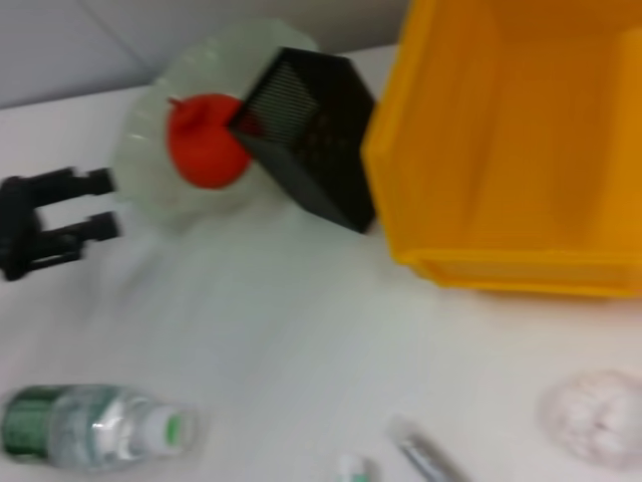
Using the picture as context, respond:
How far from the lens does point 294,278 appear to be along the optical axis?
45.9 centimetres

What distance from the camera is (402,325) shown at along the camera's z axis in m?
0.393

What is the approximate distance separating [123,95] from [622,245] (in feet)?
1.973

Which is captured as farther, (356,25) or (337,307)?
(356,25)

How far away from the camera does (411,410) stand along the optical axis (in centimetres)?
36.1

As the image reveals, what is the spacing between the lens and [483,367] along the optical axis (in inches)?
13.90

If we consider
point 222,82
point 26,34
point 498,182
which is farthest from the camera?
point 26,34

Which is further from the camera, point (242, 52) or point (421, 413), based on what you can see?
point (242, 52)

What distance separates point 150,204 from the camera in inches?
20.80

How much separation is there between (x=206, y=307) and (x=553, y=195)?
27.5cm

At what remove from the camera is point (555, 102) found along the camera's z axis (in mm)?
418

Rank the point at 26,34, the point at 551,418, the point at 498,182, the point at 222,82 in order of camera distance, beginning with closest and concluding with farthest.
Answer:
the point at 551,418 → the point at 498,182 → the point at 222,82 → the point at 26,34

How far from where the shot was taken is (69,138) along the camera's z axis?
0.760 m

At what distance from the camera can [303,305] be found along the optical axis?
1.450 feet

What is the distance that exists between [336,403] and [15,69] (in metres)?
0.685

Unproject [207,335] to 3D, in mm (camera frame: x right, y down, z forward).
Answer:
(-94, 73, 475)

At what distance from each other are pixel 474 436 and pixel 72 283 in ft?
1.410

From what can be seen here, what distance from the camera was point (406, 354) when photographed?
1.249 ft

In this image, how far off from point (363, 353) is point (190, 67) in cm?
35.8

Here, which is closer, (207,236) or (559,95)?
(559,95)

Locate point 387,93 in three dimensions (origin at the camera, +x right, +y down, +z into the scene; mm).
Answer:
(33, -81, 334)

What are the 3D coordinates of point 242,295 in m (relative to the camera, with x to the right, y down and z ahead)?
(-0.067, 0.042, 0.478)

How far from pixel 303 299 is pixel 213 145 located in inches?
6.69
